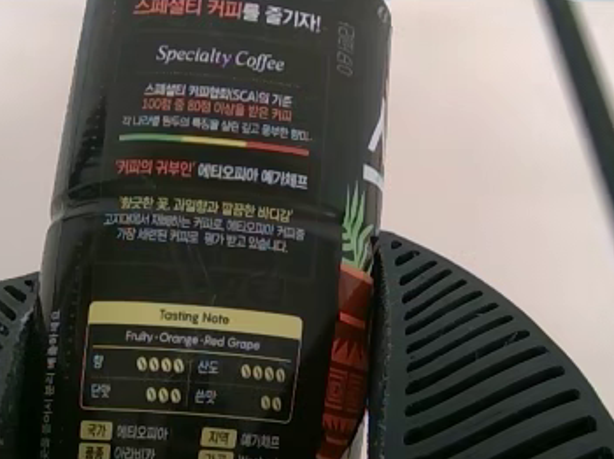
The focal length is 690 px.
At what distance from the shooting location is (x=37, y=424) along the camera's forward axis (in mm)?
96

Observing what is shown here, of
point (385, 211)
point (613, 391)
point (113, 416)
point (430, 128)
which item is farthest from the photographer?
point (430, 128)

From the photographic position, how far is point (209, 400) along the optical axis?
0.308 feet

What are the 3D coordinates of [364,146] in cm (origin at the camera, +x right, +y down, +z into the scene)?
(0.9, -1.3, 11.2)

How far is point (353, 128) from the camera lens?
0.362ft

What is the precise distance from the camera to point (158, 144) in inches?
3.98

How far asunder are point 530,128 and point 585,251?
64mm

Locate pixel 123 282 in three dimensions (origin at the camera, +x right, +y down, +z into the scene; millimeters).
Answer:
(-26, 8, 96)

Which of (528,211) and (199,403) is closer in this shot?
(199,403)

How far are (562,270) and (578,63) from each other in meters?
0.118

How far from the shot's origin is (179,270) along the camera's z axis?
9.7 centimetres

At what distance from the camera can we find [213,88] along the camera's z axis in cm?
10.4

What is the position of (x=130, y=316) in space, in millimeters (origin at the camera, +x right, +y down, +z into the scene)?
(-25, 12, 95)

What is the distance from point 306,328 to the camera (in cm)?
10.0

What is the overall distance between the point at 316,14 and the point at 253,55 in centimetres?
1.3

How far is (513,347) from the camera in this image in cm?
9.4

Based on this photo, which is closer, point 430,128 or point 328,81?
point 328,81

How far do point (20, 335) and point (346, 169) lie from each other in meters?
0.055

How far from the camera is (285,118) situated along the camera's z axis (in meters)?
0.105

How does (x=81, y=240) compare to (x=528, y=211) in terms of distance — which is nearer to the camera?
(x=81, y=240)

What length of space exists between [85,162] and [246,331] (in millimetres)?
36

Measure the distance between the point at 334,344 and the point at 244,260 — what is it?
0.061 ft

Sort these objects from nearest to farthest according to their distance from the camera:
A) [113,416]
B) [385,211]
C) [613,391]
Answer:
[113,416] < [613,391] < [385,211]
